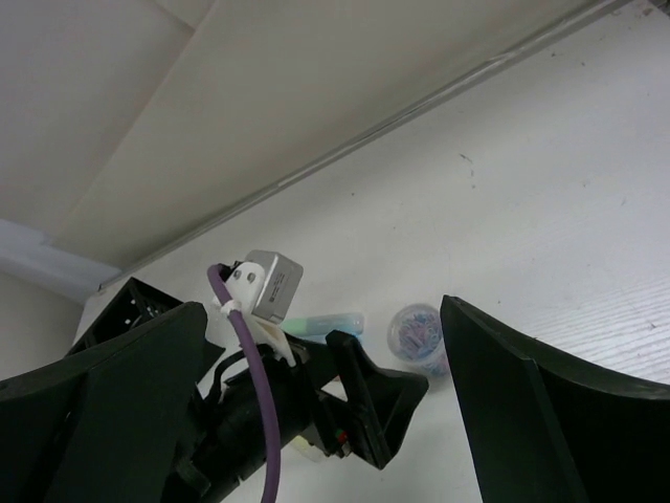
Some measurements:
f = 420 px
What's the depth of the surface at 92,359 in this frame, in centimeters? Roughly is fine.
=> 9 cm
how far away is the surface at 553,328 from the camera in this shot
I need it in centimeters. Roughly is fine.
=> 37 cm
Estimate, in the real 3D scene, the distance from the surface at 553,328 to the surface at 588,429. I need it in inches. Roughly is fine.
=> 14 in
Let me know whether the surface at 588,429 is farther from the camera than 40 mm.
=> Yes
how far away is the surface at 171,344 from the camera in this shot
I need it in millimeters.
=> 119 mm
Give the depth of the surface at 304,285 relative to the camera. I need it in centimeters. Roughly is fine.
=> 57 cm
